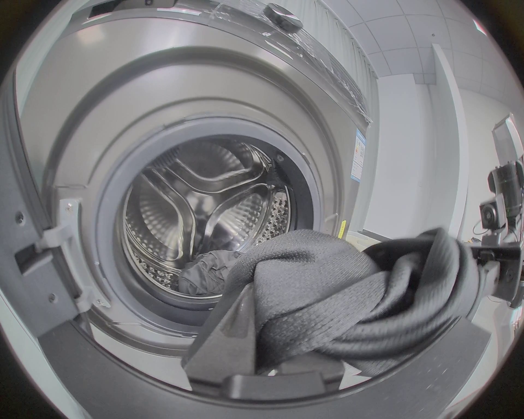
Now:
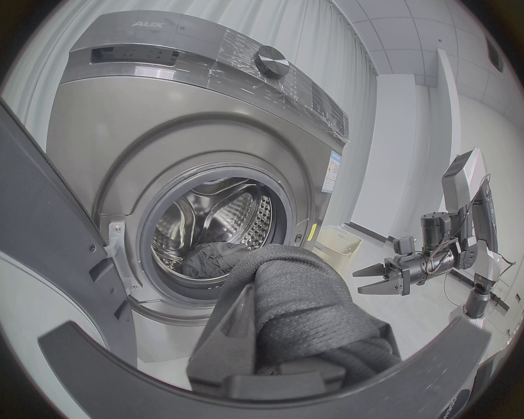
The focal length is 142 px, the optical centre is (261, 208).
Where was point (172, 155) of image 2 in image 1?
[152, 99]
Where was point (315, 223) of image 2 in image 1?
[345, 220]
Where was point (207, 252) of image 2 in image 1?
[208, 261]
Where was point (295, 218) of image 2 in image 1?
[323, 209]
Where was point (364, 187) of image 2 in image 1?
[375, 192]
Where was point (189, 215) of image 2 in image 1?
[188, 218]
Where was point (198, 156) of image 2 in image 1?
[189, 101]
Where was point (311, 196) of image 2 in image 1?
[339, 182]
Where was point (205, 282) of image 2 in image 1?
[206, 300]
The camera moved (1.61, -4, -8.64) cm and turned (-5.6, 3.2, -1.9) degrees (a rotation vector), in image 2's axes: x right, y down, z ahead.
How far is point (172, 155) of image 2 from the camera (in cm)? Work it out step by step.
Same point in image 1: (152, 99)
Lens distortion: too large to triangulate
Depth ≈ 15.6 cm
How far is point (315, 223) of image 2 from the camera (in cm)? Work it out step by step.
Same point in image 1: (345, 220)
Lens distortion: too large to triangulate
Depth ≈ 39.1 cm
